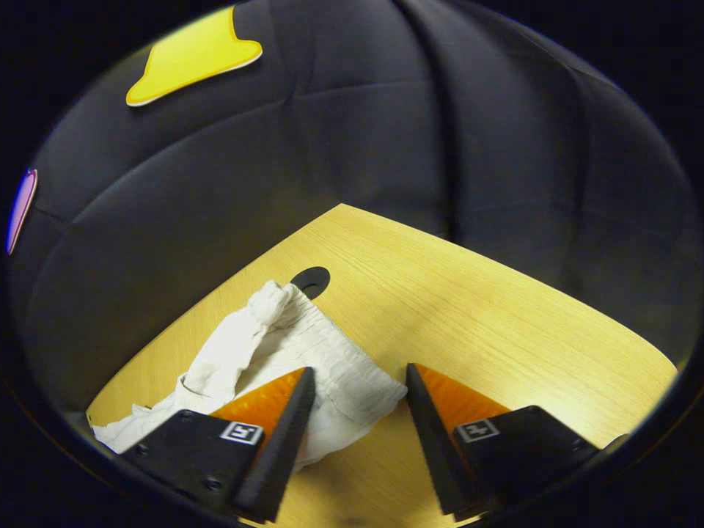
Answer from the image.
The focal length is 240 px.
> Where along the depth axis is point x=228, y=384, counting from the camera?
5 in
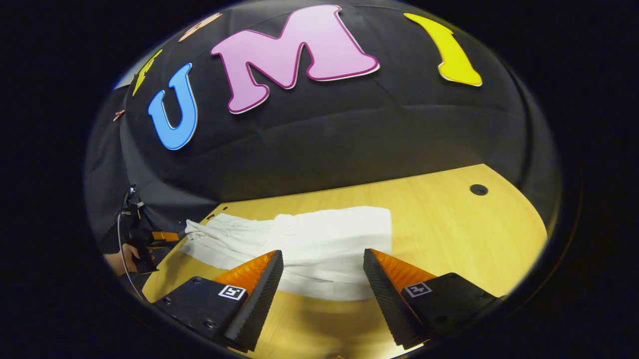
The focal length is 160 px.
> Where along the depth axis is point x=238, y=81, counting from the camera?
11 in
